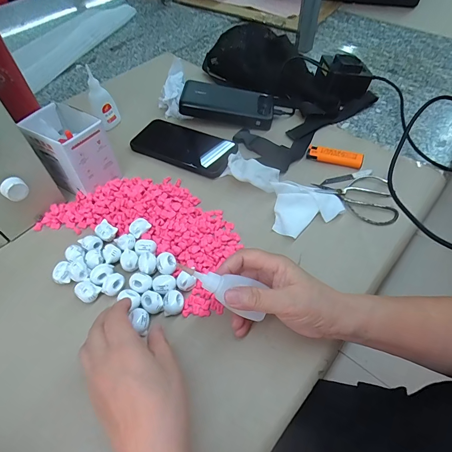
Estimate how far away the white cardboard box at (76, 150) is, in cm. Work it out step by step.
Edges: (47, 104), (101, 185)
Real size: about 13.3 cm
Size in the image = sqrt((101 - 47)^2 + (185 - 104)^2) = 97 px
Focal length: about 310 px
Depth = focal length * real size / size in the image = 310 * 13.3 / 97 = 42.5 cm
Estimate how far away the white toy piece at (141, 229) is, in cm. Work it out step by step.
Edges: (130, 234), (146, 220)
Real size: about 2.7 cm
Size in the image = sqrt((146 - 130)^2 + (234 - 220)^2) = 21 px
Depth = focal length * real size / size in the image = 310 * 2.7 / 21 = 39.9 cm
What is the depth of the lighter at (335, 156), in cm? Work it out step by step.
Edges: (307, 151), (363, 162)
Real size: about 8.6 cm
Size in the image = sqrt((363 - 307)^2 + (162 - 151)^2) = 57 px
Depth = focal length * real size / size in the image = 310 * 8.6 / 57 = 46.8 cm
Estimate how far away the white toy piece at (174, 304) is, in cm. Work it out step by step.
Edges: (173, 289), (173, 315)
Real size: about 2.8 cm
Size in the image = 315 - 289 = 26 px
Depth = focal length * real size / size in the image = 310 * 2.8 / 26 = 33.4 cm
